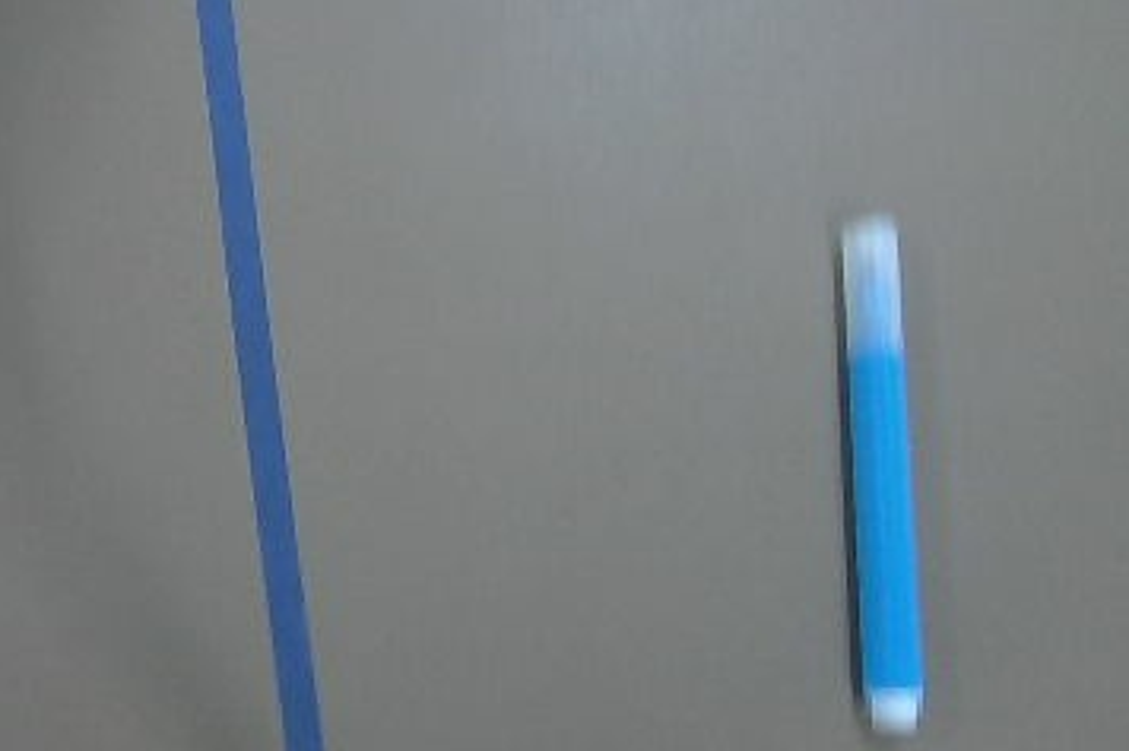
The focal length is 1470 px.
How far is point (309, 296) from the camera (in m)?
0.413
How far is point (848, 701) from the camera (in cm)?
40.3
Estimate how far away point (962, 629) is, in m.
0.408
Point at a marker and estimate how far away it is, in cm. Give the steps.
Location: (870, 248)
Edges: (869, 217), (894, 733)
Span in pixels = sqrt((894 - 869)^2 + (733 - 217)^2) = 517 px
True span: about 14.7 cm
Depth = focal length * true span / span in pixels = 1470 * 14.7 / 517 = 41.8 cm
